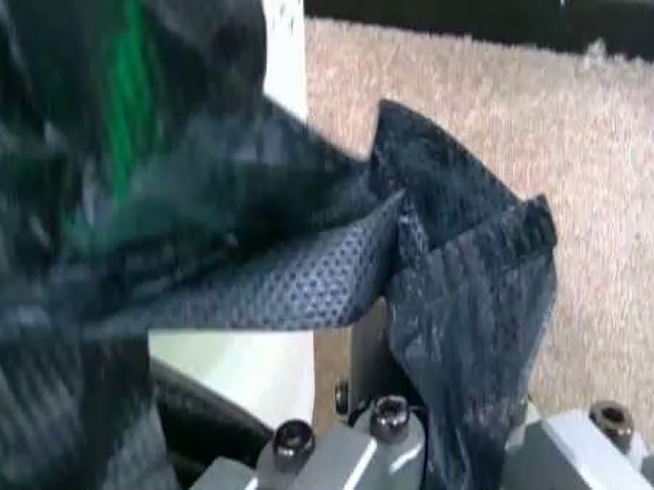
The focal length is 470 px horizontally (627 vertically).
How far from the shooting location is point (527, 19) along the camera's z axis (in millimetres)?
460

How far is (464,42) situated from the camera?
1.585 ft

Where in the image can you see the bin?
[244,367]

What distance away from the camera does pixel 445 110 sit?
439mm

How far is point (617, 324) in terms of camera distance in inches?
12.62

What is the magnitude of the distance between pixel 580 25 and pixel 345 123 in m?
0.245

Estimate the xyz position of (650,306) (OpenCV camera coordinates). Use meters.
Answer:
(0.240, 0.034, 0.325)

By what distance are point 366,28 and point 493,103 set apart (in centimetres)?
15.1

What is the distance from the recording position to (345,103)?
1.492 ft

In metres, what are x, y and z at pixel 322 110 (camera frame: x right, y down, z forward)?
(-0.003, -0.095, 0.453)

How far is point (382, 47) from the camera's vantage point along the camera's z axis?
0.489 metres

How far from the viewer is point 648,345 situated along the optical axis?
310 millimetres

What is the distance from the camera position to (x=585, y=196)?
0.378 metres

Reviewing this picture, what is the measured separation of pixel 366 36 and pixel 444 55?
8.3 cm

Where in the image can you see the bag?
(467,280)
